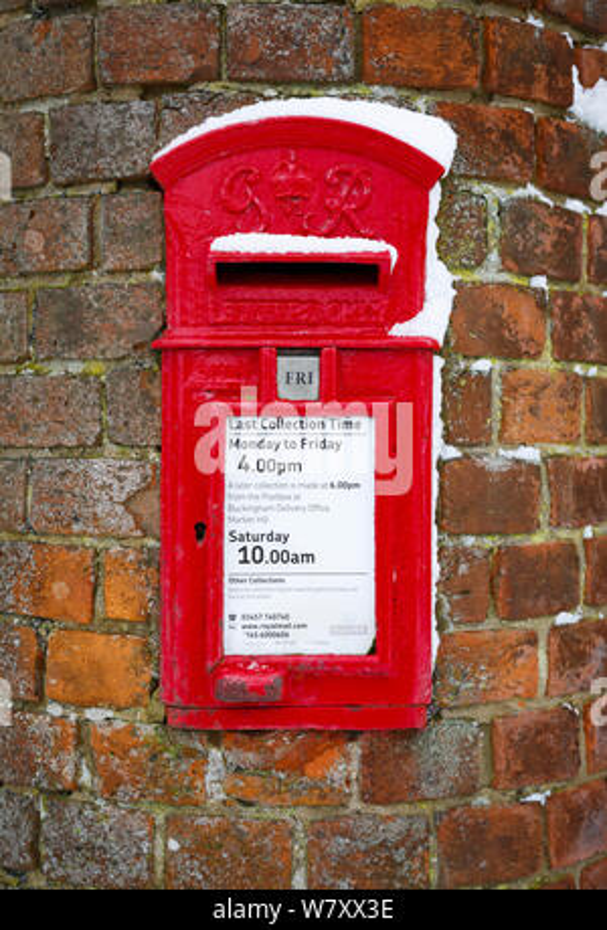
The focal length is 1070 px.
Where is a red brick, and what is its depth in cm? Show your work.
Pixel: (98, 320)
Opposite edges: (35, 330), (160, 314)
Size in the image = sqrt((160 - 35)^2 + (330 - 314)^2) = 126 px
Actual size: about 10.8 cm
Depth = focal length * actual size / size in the image = 1070 * 10.8 / 126 = 91.7 cm
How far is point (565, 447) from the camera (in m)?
0.954
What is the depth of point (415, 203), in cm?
86.9
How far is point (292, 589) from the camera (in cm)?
86.8
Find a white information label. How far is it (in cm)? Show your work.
Pixel: (300, 536)
Opposite edges: (298, 654), (300, 417)
Size in the image = sqrt((300 - 298)^2 + (654 - 417)^2) = 237 px
Actual size: about 19.2 cm
Depth = focal length * actual size / size in the image = 1070 * 19.2 / 237 = 86.7 cm
